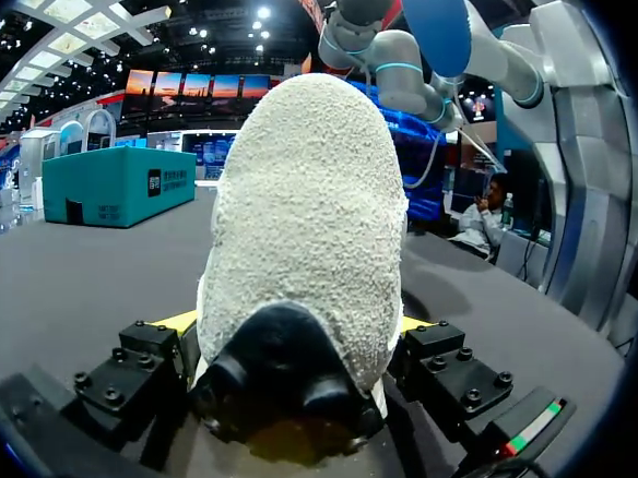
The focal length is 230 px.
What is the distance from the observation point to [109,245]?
0.218 m

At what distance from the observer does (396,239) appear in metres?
0.064

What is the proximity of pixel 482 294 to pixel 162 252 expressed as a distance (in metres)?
0.377

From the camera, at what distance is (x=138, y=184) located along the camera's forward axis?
308mm

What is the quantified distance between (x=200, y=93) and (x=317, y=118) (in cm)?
610.9

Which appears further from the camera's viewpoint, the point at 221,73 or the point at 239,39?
the point at 221,73

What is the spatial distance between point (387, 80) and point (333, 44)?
0.124 metres

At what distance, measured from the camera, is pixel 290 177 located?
0.193ft

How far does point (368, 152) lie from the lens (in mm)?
63

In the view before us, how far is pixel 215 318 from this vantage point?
5.6 centimetres

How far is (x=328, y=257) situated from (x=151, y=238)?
0.321 metres

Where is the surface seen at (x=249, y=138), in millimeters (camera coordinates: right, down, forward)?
(-20, -29, 61)

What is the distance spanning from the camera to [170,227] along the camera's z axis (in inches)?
12.99

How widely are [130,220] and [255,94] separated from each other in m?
5.706

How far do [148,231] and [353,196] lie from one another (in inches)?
14.25

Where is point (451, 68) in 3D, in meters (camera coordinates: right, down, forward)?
(0.138, -0.167, 0.154)

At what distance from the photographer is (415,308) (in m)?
0.183

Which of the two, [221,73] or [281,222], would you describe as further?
[221,73]

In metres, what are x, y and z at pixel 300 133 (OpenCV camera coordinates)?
(-0.005, -0.029, 0.059)

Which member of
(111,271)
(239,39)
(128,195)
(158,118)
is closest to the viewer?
(111,271)

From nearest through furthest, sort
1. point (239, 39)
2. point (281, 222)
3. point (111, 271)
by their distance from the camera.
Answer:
1. point (281, 222)
2. point (111, 271)
3. point (239, 39)

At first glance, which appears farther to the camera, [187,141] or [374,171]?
[187,141]

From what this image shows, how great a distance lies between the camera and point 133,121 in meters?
3.833
